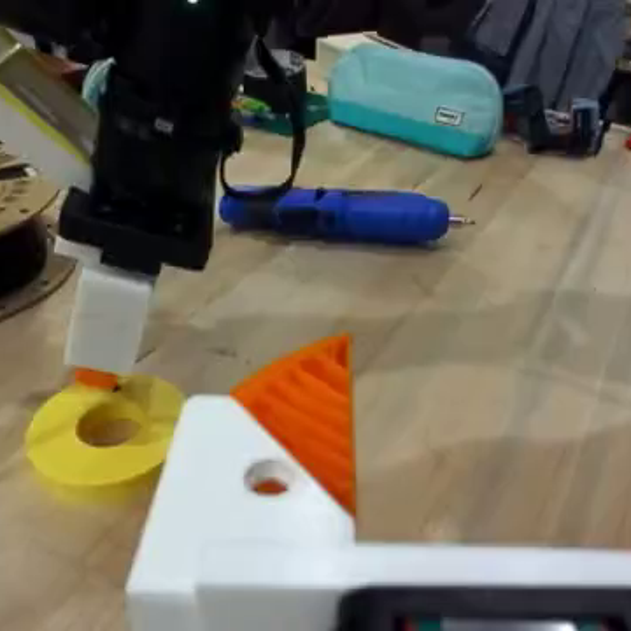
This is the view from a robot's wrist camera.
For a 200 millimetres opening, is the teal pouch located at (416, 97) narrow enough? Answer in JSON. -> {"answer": true}
